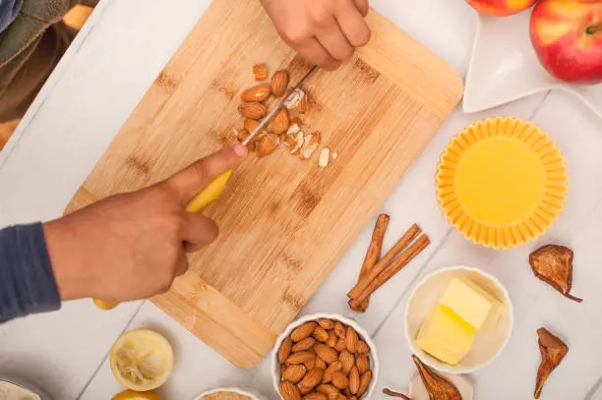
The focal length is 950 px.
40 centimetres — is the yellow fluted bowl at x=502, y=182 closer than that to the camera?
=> nope
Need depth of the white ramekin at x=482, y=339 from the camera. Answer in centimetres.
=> 77.8 centimetres
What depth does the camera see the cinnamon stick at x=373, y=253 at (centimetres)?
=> 79.9 centimetres
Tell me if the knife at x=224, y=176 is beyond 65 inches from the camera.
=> nope
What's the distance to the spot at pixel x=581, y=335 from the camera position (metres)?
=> 0.796 metres
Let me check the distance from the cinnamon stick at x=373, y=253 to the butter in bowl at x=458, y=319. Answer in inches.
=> 3.6 inches
